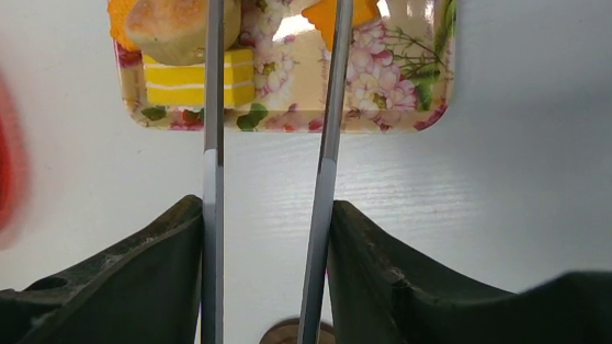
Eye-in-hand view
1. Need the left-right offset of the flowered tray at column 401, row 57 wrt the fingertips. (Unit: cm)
right 7.1 cm
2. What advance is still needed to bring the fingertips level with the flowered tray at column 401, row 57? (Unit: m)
0.105 m
